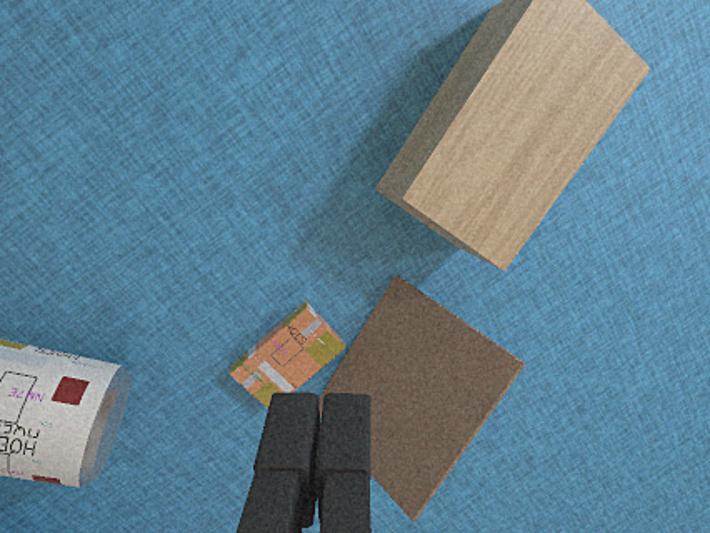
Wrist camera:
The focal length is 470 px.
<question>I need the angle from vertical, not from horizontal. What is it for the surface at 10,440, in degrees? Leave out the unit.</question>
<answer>83</answer>
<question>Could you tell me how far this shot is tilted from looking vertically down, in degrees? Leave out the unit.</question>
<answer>17</answer>
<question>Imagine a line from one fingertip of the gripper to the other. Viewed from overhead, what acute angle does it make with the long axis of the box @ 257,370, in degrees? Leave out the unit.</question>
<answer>40</answer>
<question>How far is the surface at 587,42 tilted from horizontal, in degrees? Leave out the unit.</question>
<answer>0</answer>
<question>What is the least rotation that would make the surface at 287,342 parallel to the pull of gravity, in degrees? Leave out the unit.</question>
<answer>90</answer>
